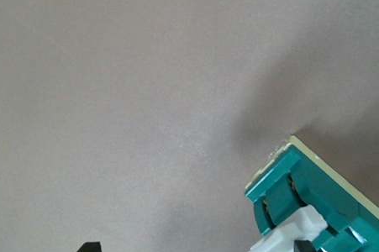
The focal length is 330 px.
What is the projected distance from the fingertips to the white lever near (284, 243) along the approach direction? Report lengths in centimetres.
0.6 cm

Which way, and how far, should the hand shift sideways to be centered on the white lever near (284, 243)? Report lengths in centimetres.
right 4.5 cm

